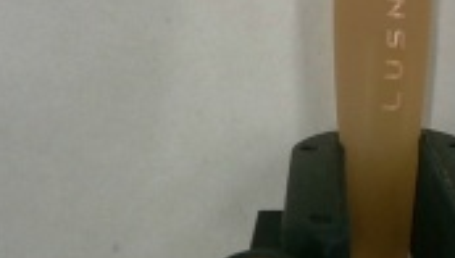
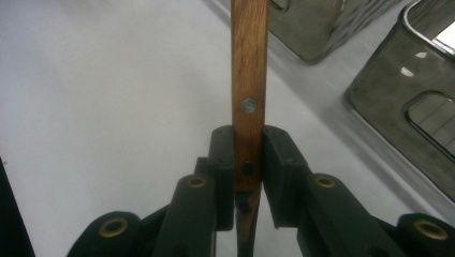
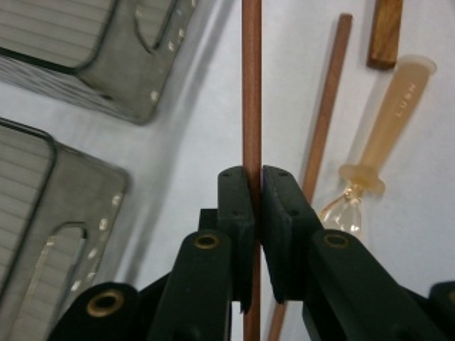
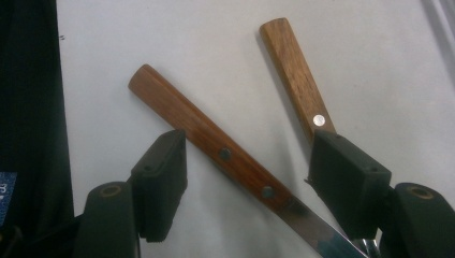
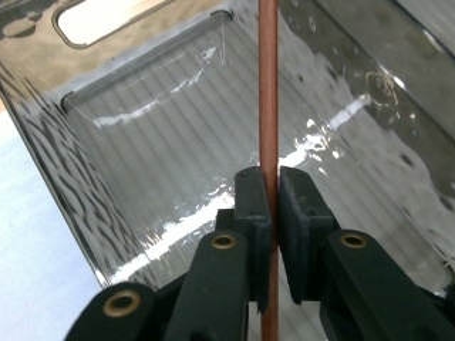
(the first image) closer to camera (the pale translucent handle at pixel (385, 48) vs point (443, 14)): the pale translucent handle at pixel (385, 48)
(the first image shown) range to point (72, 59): 12.1cm
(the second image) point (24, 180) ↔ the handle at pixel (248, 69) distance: 20.0cm
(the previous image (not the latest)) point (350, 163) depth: 7.4cm
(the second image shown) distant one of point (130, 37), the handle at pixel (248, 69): point (130, 37)
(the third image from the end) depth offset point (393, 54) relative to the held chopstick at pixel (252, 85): 8.8cm
